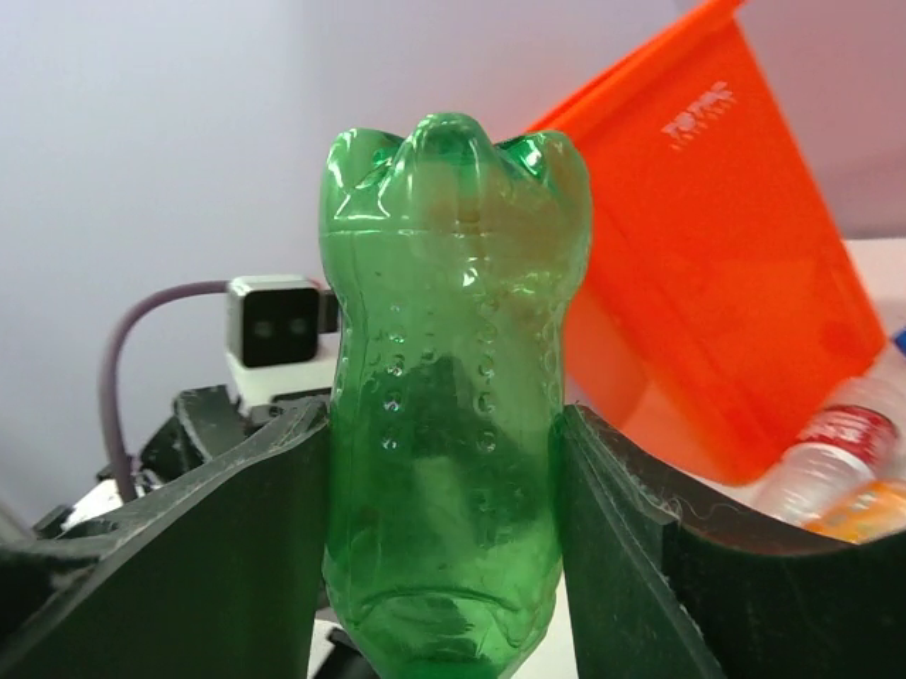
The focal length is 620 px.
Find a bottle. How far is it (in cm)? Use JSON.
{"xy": [455, 212], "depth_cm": 11.2}
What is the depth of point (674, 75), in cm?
49.0
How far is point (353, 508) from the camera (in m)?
0.118
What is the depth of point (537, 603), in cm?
11.8
